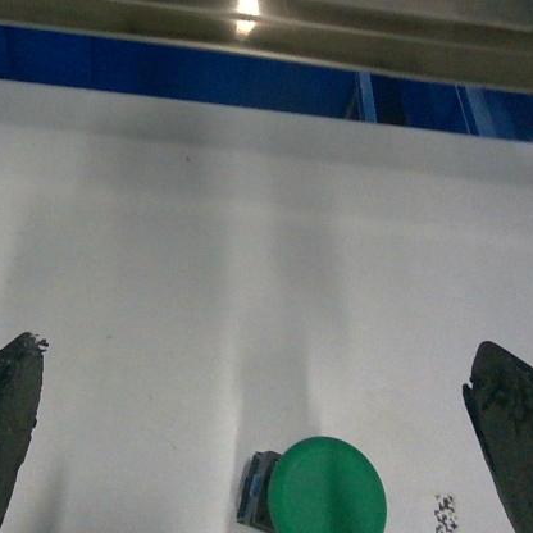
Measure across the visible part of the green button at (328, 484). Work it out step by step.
Actual span ≈ 3.8 cm
Endpoints: (269, 484), (382, 484)
Span in the image = 382 − 269 = 113 px
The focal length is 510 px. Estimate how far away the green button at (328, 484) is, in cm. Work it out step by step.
Depth = focal length × actual span ÷ span in the image = 510 × 3.8 ÷ 113 = 17.2 cm
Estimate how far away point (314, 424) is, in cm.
24.8
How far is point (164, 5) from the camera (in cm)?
25.2
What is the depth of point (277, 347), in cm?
26.6
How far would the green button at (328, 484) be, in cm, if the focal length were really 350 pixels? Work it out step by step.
Depth = focal length × actual span ÷ span in the image = 350 × 3.8 ÷ 113 = 11.8 cm
